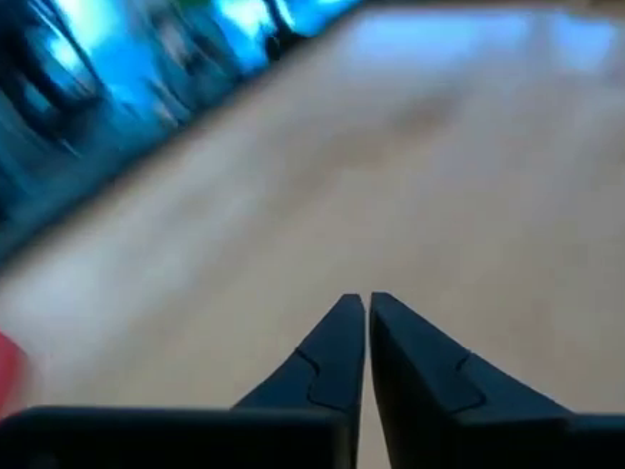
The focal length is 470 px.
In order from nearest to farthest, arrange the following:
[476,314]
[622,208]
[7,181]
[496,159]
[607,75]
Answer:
[476,314]
[622,208]
[496,159]
[607,75]
[7,181]

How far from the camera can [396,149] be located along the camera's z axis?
1.304 ft

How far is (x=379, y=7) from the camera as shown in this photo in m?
0.677

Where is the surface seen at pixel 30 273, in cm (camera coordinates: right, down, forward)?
(-26.1, 3.6, 42.4)

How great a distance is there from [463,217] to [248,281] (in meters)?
0.155

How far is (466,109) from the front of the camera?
1.350 feet

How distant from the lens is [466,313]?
25.9 centimetres

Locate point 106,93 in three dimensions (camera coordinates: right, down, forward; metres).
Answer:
(-1.428, -0.974, 3.185)

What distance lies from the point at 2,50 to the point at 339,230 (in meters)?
3.210

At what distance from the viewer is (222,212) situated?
40.3 centimetres

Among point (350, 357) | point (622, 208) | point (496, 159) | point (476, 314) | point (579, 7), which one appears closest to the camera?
point (350, 357)

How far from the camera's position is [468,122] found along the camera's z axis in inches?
15.57

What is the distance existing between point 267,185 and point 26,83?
311.3 centimetres

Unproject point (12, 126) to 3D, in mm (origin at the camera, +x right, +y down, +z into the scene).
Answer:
(-1844, -660, 2803)

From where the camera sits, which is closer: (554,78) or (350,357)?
(350,357)

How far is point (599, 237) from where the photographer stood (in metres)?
0.270

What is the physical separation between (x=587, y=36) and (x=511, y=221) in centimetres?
26.9

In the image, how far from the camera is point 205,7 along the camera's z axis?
9.992ft

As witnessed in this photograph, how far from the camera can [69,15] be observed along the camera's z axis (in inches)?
116.07

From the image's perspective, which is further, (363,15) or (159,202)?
(363,15)

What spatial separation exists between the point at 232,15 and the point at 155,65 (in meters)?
0.669

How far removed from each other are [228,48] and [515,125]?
2.892 m

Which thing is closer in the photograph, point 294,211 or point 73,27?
point 294,211
